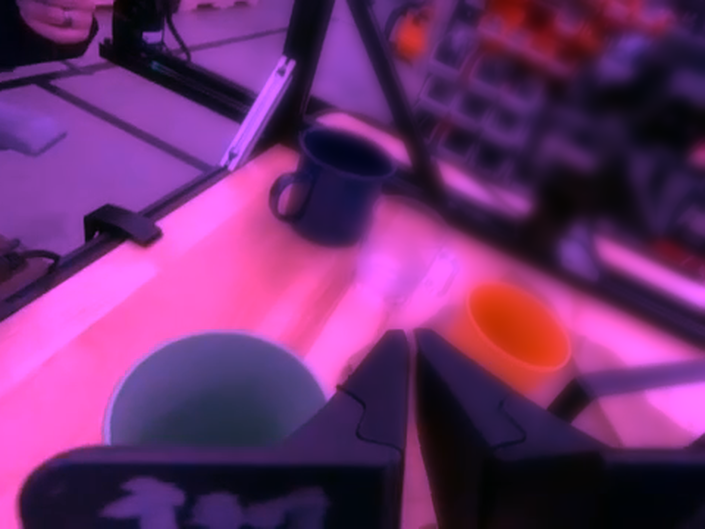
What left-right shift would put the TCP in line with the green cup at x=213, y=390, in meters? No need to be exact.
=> left by 0.08
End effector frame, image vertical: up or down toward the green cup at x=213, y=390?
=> down
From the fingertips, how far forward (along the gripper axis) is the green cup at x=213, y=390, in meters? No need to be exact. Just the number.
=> 0.09
